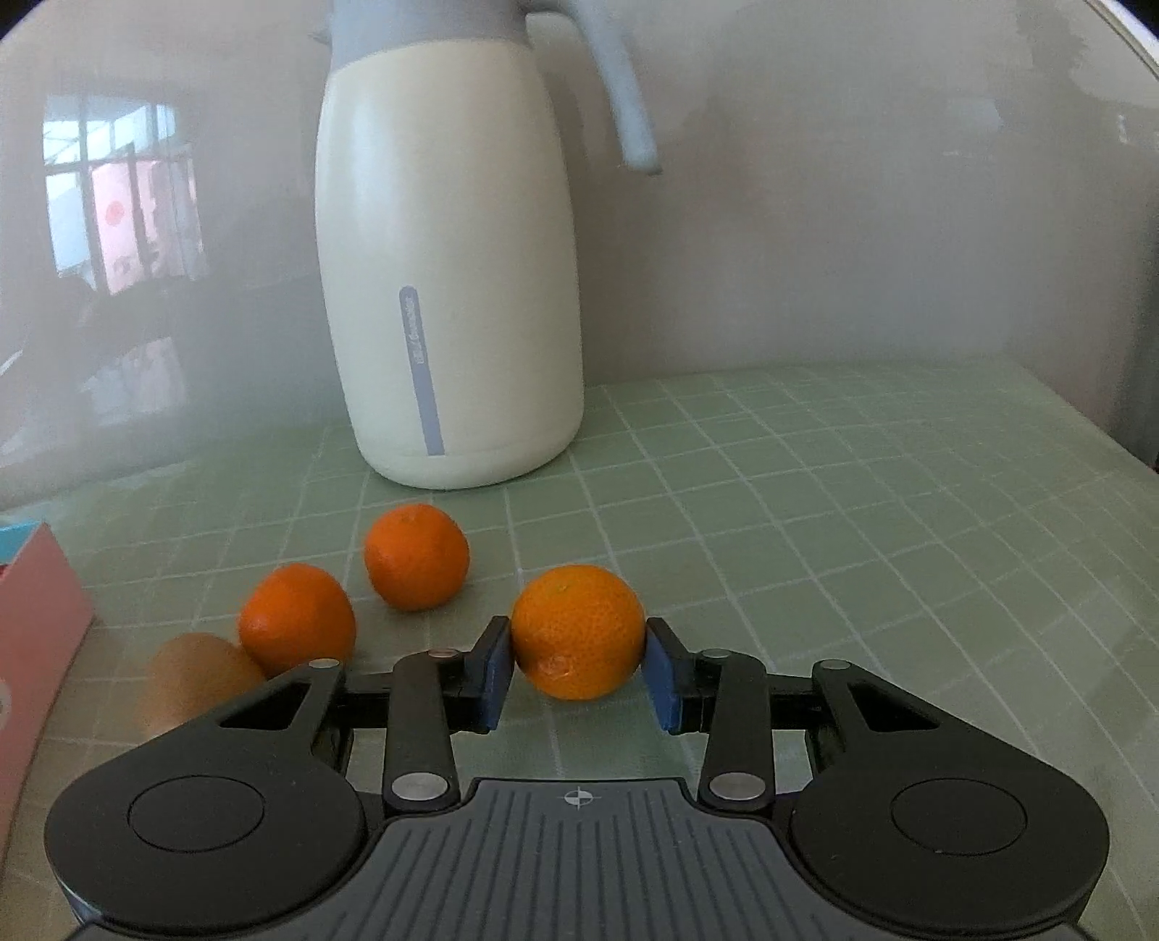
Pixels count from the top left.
Operator: How wide should I open the fingers to get around the mandarin?
1: 7 centimetres
2: 1 centimetre
3: 2 centimetres
4: 3 centimetres
Robot: 4
Operator: Looking at this photo, is the others or the mandarin farther from where the picture was taken?
1: the mandarin
2: the others
Robot: 2
